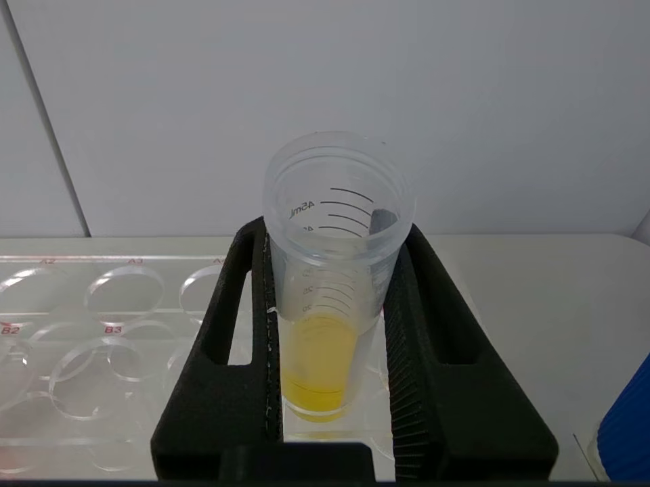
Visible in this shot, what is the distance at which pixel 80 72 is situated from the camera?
22.5 centimetres

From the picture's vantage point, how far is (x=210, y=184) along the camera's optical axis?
0.279 metres

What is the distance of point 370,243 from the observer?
0.109 meters

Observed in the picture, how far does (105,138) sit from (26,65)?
0.052 metres

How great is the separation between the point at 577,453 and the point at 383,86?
0.680 feet

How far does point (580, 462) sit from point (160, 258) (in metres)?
0.256

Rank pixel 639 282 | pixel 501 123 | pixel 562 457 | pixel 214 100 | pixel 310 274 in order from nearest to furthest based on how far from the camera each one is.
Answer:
pixel 310 274 → pixel 562 457 → pixel 214 100 → pixel 501 123 → pixel 639 282

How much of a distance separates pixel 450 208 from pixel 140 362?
22.1cm

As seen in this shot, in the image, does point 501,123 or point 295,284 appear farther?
point 501,123

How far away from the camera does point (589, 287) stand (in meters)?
0.298

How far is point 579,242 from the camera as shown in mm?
334

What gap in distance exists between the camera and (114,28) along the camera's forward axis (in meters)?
0.214

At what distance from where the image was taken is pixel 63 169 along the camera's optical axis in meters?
0.261

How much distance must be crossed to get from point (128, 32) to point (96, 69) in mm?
28

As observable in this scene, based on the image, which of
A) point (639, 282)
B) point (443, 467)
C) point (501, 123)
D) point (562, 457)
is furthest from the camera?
point (639, 282)

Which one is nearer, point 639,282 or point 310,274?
point 310,274

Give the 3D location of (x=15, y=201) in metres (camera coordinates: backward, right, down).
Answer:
(-0.272, -0.203, -0.027)

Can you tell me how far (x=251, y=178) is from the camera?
0.279 metres

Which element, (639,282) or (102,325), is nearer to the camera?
(102,325)

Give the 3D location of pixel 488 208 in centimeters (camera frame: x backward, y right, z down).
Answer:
(-31.7, 11.3, -2.4)

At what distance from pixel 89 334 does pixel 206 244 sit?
0.104 metres

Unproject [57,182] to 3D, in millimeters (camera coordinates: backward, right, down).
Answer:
(-266, -169, -39)

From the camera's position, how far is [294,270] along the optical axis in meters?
0.114
